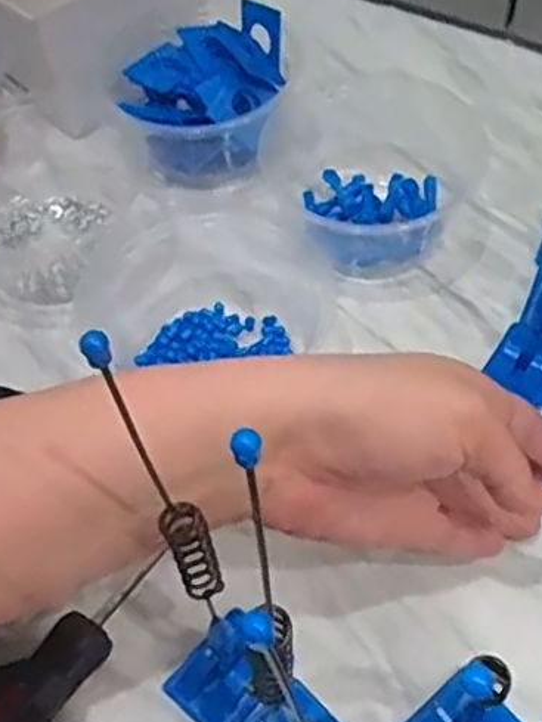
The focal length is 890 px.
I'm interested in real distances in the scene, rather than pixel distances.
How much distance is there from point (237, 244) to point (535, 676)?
0.270 m

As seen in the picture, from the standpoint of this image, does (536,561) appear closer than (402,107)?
Yes

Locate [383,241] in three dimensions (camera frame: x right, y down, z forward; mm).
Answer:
(61, -64, 475)

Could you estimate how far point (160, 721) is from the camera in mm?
358

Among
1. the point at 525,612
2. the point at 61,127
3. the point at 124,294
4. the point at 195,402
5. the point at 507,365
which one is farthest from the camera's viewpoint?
the point at 61,127

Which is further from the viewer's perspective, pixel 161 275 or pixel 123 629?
pixel 161 275

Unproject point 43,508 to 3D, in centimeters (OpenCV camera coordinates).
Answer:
(-6.4, 4.2, 26.0)

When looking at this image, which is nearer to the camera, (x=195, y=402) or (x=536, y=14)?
(x=195, y=402)

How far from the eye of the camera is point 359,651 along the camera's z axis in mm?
368

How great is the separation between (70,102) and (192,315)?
0.542 feet

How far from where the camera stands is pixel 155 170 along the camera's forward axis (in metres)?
0.527

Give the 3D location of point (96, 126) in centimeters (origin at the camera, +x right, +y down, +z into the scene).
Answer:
(-10.5, -14.3, 55.4)

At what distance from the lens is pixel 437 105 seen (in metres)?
0.493

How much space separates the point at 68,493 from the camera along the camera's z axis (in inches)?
10.29

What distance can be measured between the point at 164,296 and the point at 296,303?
71mm

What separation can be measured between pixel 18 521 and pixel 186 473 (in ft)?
0.160

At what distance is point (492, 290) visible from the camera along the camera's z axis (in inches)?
18.66

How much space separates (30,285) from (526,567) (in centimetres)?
29.2

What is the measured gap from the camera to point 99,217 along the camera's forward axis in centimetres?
50.4

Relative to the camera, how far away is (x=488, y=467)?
11.54 inches

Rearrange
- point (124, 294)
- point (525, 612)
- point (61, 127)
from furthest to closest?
point (61, 127) > point (124, 294) > point (525, 612)

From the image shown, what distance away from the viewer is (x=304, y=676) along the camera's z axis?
0.358 metres

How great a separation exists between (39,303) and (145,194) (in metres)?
0.085
